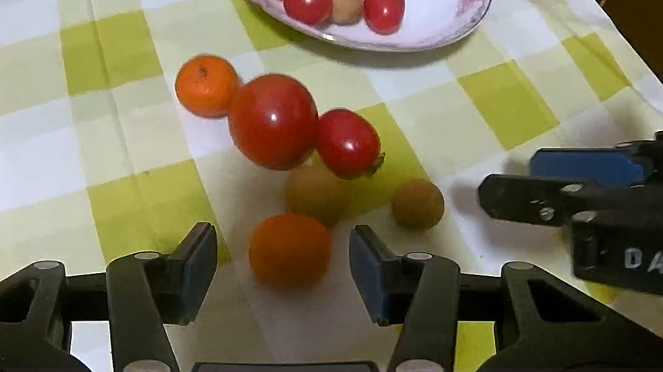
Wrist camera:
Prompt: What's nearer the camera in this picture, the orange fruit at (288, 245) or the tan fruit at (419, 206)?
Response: the orange fruit

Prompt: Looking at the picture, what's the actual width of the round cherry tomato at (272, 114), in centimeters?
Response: 4.1 centimeters

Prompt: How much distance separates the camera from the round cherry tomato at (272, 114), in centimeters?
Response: 20.4 centimeters

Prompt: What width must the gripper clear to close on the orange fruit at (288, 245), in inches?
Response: 1.3 inches

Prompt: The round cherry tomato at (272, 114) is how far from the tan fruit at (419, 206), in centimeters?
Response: 8.1 centimeters

